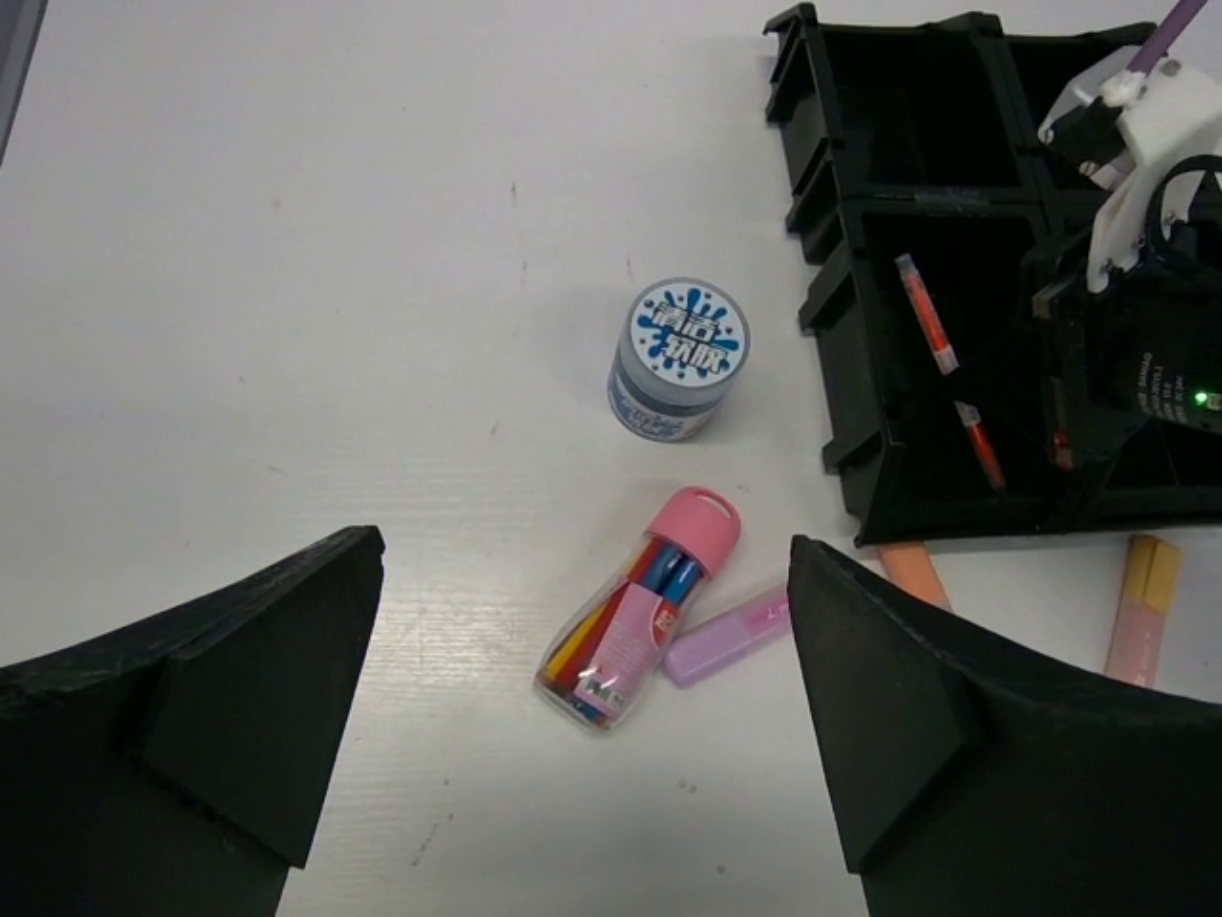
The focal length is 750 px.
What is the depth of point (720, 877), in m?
0.359
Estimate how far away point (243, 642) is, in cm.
9.5
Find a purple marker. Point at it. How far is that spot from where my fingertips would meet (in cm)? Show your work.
Where the fingertips would meet: pixel (580, 549), depth ≈ 14.9 cm
Purple marker: pixel (728, 639), depth ≈ 38.0 cm
Ahead = object depth − fingertip depth = 38.0 − 14.9 = 23.1 cm
Right of the fingertips ≈ 6.5 cm
Down from the fingertips ≈ 7.1 cm
Distance = √(ahead² + right² + down²) = √(23.1² + 6.5² + 7.1²) = 25.0 cm
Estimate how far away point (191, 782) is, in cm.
8.4
